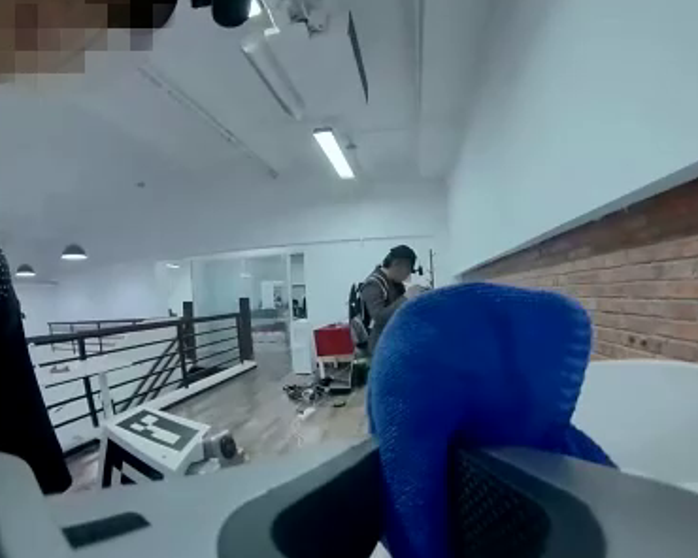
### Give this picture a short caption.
Blue cloth in a bright, railed upper-level workspace

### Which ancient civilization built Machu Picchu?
Machu Picchu was built by the Inca civilization.

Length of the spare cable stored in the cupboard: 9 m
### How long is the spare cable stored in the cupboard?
9 m

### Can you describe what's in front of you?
A blue cloth is draped over a grey and black surface up close, with a person in a dark cap standing behind it in a bright indoor space with a dark railing and a brick wall.

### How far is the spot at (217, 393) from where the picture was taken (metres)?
Approx. 3.68 metres

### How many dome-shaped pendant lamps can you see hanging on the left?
Two

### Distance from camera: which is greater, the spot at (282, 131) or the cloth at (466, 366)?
The spot at (282, 131)

